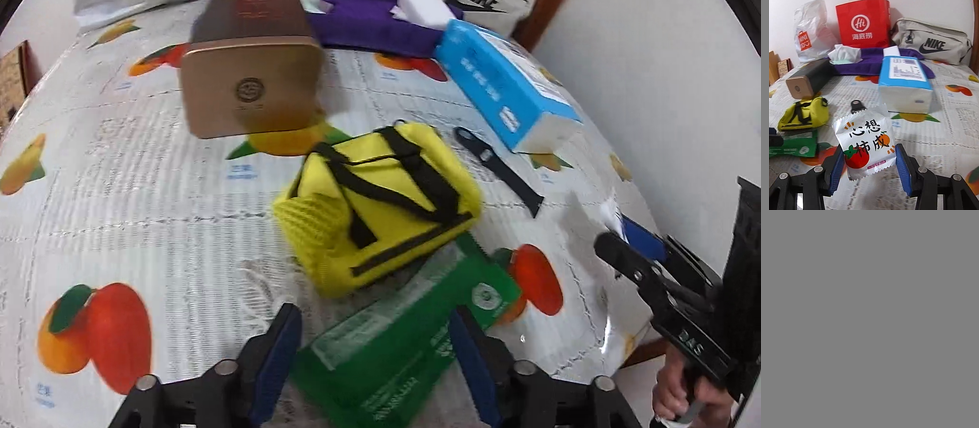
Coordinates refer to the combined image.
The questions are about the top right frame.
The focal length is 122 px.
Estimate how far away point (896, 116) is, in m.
0.207
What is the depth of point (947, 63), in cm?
41.6
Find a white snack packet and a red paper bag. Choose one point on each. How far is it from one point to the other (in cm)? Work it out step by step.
White snack packet: pixel (866, 143), depth ~ 10.8 cm
Red paper bag: pixel (863, 24), depth ~ 42.2 cm
Offset in the image plane ~ 42.0 cm
Depth offset = 42.2 - 10.8 = 31.4 cm
Straight-line distance = sqrt(offset in the image plane**2 + depth offset**2) = sqrt(42.0**2 + 31.4**2) = 52.4 cm
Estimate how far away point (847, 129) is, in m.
0.111
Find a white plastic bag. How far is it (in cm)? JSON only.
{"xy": [809, 34], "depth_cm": 41.5}
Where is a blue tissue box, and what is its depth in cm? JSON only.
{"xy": [904, 80], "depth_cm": 18.7}
